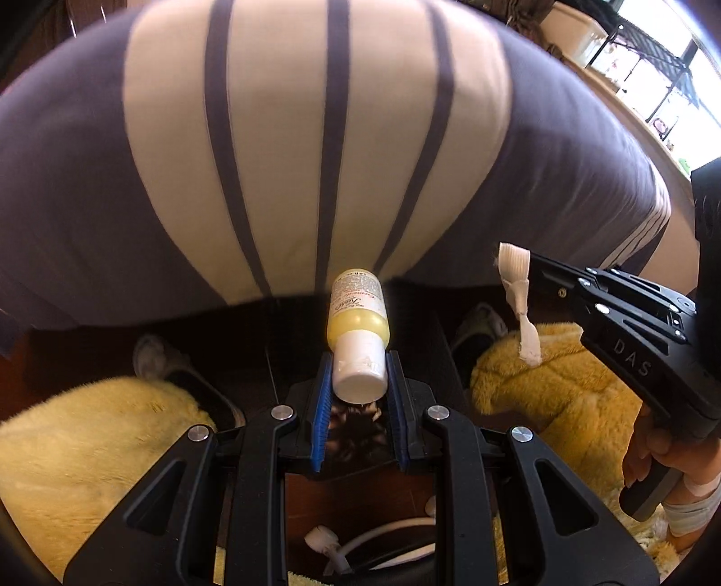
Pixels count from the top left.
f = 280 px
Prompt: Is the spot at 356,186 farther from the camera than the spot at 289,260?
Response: No

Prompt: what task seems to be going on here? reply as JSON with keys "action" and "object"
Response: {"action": "holding or moving with a gripper", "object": "small bottle with white cap"}

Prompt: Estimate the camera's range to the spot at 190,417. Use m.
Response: 0.264 m

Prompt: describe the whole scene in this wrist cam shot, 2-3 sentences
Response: A black gripper with blue pads holds a small bottle of yellow liquid with a white cap, in front of bedding striped in purple-grey and cream. Fuzzy yellow fabric and a pair of shoes are visible below. On the right, a hand holds another black device marked DAS, near a bright window.

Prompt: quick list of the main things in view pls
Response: gripper jaws, small bottle, striped bedding, fuzzy yellow fabric, shoes, hand, second black device, white cable

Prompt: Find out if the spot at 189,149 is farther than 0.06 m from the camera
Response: Yes

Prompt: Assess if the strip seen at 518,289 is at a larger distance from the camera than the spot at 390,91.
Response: Yes

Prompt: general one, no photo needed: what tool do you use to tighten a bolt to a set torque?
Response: a torque wrench

